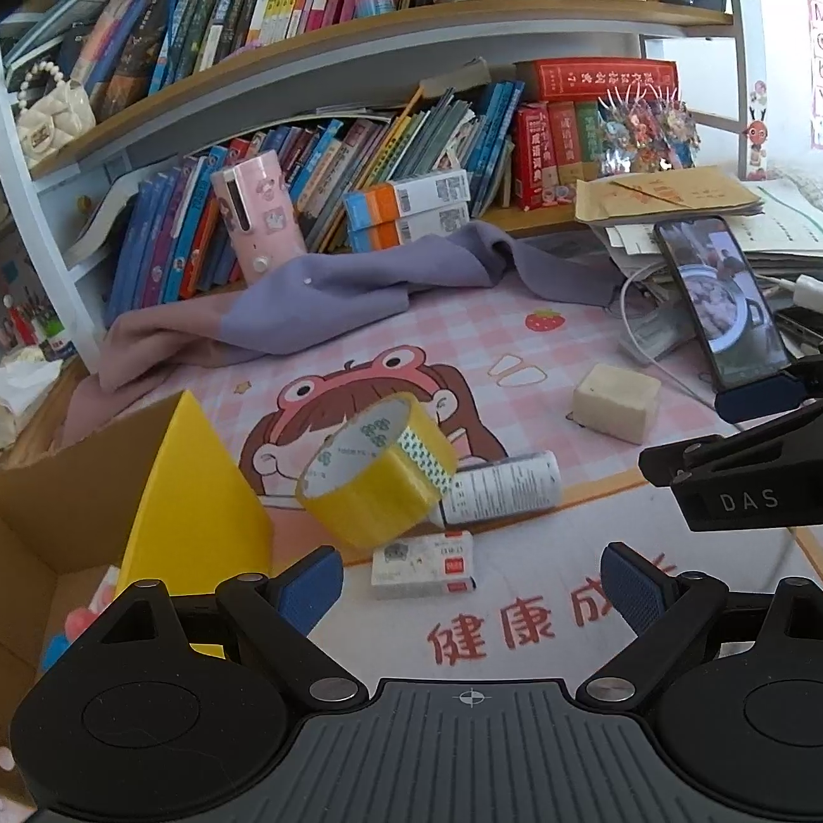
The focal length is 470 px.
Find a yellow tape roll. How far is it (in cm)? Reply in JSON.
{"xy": [378, 475], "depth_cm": 23.3}
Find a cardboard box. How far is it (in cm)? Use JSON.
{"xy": [150, 496], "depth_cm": 16.4}
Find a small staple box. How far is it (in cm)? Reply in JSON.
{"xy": [435, 564], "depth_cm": 24.6}
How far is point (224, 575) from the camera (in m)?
0.209
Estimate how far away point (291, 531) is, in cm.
29.3
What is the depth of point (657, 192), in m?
0.408
